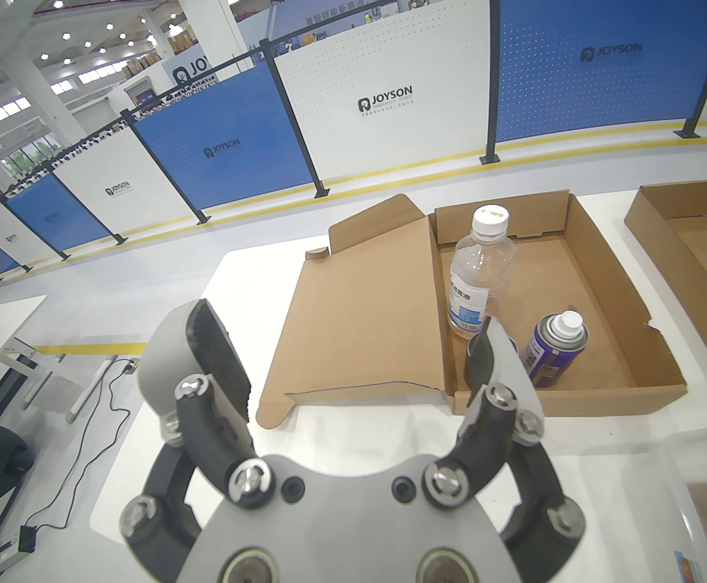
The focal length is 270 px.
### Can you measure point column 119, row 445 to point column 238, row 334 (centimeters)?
147.1 centimeters

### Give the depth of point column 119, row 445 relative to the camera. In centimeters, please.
131.4 centimeters

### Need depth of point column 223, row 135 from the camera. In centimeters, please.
222.8 centimeters

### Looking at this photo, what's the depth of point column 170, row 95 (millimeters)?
2063 millimeters

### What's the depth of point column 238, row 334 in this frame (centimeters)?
49.5 centimeters

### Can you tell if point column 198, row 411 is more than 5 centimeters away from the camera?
Yes

